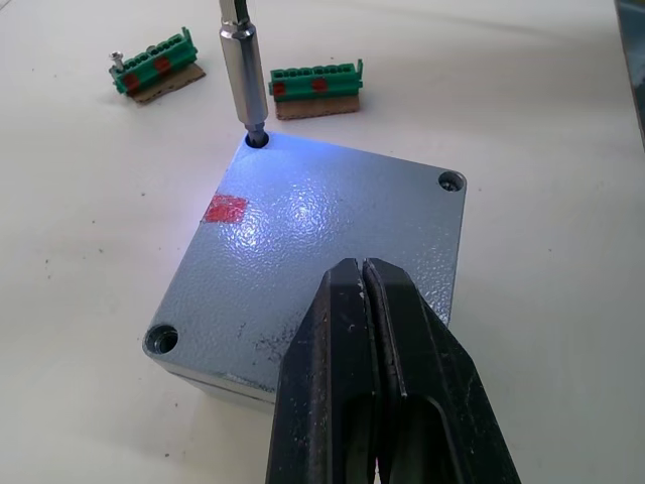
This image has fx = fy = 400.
the grey lid at pixel x=324, y=243 distance from viewpoint: 4.4 inches
pixel x=148, y=180 depth (from camera): 7.6 inches
pixel x=259, y=243 distance to camera: 4.4 inches
